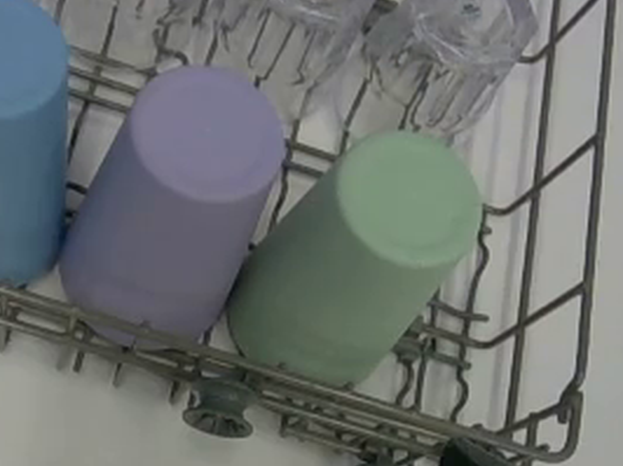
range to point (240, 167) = 34.8 cm
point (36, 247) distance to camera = 40.9 cm
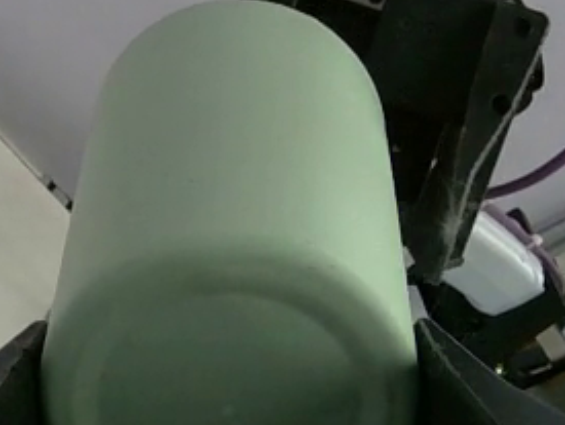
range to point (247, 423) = 12.5 cm
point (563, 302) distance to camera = 61.6 cm
